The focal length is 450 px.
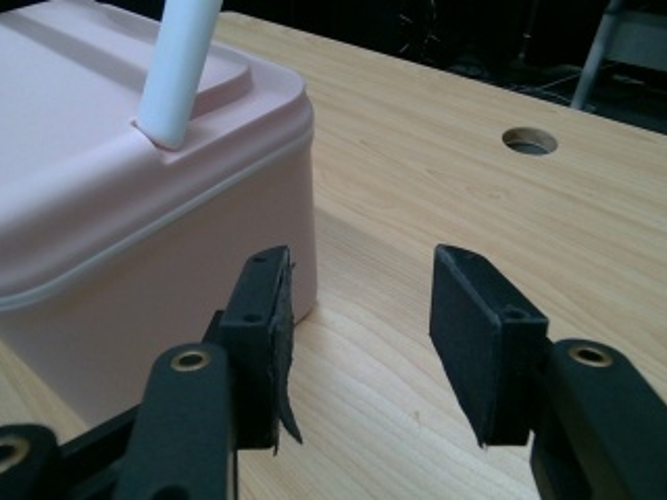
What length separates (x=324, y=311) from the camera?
0.292 meters

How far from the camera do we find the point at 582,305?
0.290 meters

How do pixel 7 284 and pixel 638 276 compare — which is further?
pixel 638 276

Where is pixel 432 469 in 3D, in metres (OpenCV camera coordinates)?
(0.048, 0.108, 0.222)

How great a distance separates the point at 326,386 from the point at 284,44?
51.3 cm

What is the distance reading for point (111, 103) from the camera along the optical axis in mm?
168

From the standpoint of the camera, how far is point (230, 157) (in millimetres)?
175

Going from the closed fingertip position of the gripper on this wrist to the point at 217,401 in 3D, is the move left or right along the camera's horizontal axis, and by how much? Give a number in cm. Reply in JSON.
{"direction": "left", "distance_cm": 2.2}

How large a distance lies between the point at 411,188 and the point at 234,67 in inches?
8.68

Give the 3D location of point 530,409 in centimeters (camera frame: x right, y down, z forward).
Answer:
(3.2, 2.6, 7.5)

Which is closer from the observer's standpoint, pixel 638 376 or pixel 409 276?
pixel 638 376

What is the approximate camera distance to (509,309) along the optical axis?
0.245ft

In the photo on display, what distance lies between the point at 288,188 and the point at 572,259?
0.718 ft

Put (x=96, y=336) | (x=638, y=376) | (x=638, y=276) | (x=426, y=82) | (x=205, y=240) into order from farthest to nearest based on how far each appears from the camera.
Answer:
1. (x=426, y=82)
2. (x=638, y=276)
3. (x=205, y=240)
4. (x=96, y=336)
5. (x=638, y=376)

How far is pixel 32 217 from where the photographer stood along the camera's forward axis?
5.20 inches

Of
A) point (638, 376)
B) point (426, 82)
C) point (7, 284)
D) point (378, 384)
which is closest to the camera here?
point (638, 376)

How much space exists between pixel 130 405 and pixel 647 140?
0.475m

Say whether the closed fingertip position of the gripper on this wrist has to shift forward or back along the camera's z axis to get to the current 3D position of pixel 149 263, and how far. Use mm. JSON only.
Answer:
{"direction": "forward", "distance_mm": 54}

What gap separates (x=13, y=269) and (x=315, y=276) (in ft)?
0.548

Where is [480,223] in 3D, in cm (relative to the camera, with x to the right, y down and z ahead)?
(11.2, -2.0, 34.8)

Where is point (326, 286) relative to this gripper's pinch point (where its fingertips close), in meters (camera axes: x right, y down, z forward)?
(-0.012, 0.018, 0.195)

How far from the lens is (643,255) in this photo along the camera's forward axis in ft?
1.049

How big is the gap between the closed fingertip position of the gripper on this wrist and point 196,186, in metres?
0.085

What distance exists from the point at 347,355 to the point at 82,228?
16.9 centimetres

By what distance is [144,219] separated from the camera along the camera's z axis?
15.7 cm

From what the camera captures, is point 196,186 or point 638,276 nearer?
point 196,186

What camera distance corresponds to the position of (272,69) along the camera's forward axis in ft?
0.674
